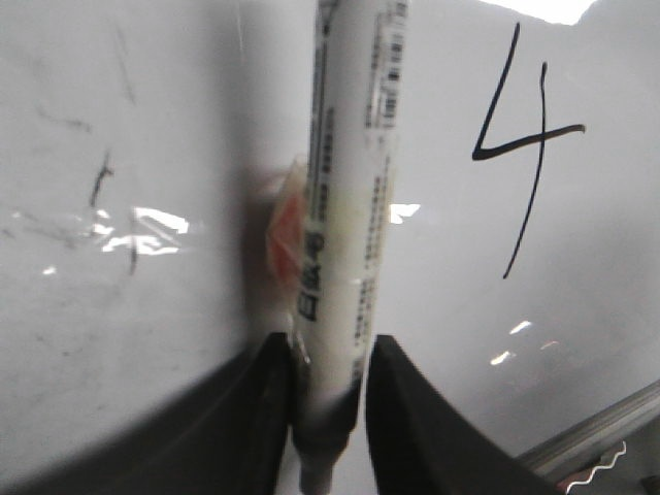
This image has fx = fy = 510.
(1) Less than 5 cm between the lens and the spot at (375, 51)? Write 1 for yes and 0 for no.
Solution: 0
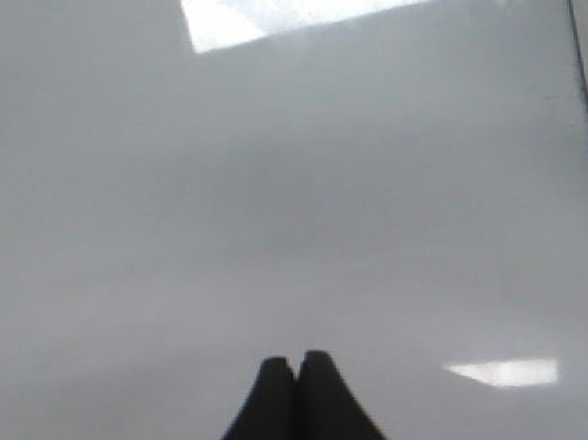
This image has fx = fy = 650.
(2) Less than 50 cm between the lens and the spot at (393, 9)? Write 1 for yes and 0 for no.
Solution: 1
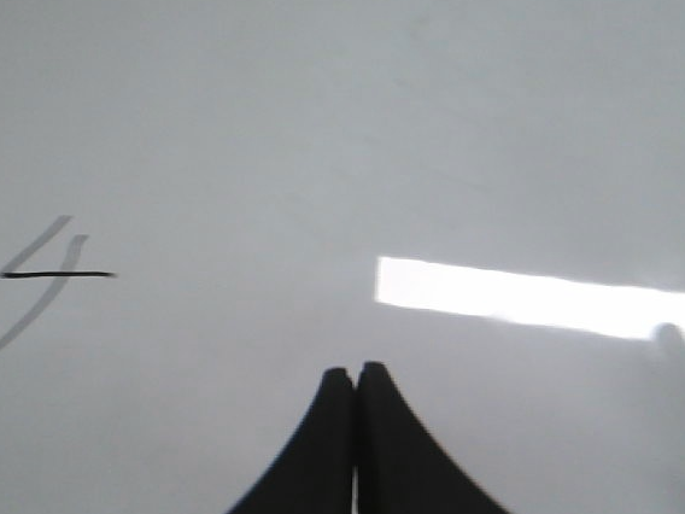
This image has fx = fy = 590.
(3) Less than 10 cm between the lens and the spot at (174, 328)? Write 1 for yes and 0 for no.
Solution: 0
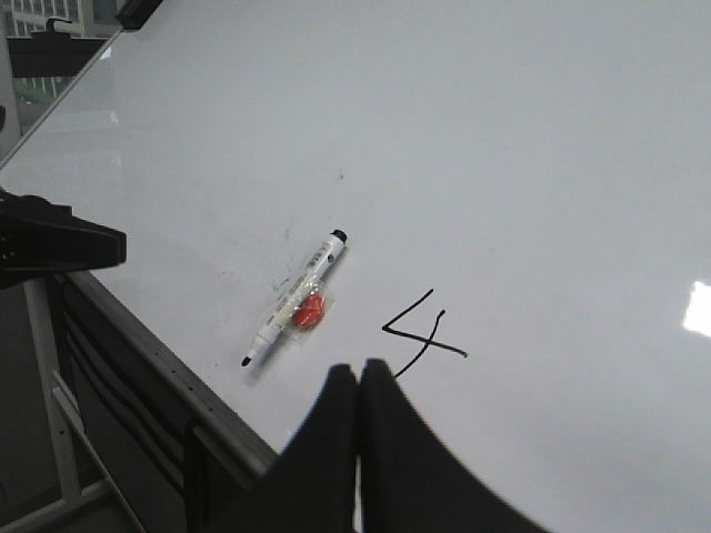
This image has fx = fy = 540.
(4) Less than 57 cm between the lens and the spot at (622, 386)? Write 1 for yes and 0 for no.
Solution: 1
